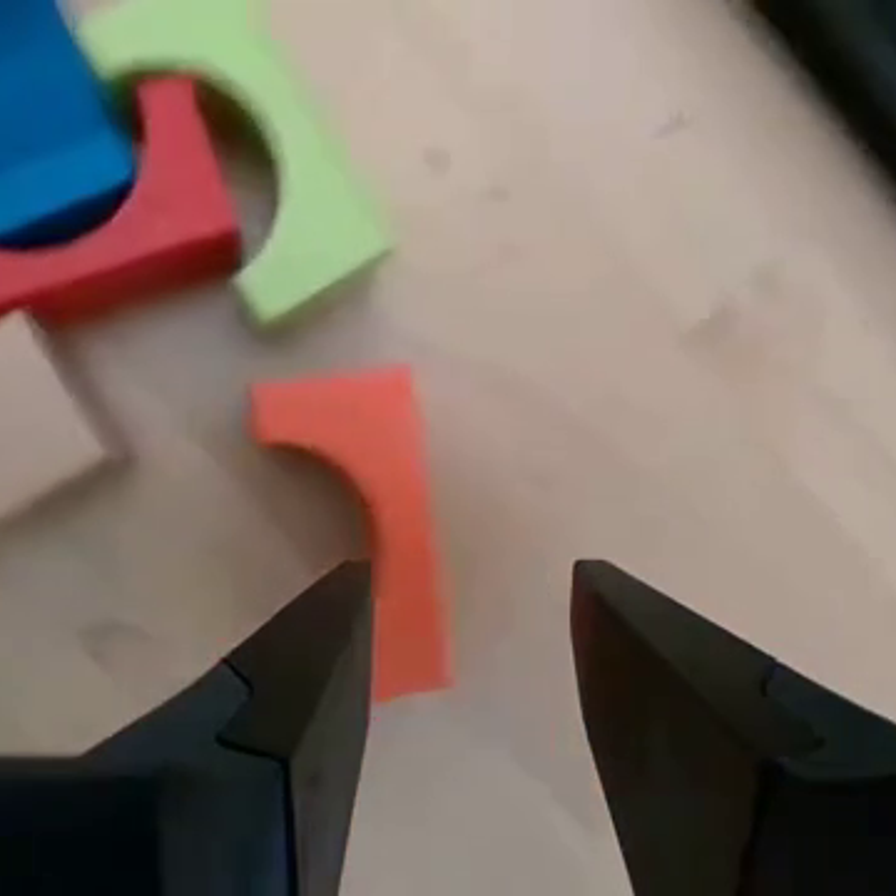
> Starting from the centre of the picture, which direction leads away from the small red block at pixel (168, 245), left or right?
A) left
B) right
B) right
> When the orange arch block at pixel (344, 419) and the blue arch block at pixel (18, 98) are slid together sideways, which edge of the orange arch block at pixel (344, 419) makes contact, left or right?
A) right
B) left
B) left
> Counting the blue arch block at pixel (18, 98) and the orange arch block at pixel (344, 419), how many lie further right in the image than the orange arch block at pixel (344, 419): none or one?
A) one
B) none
B) none
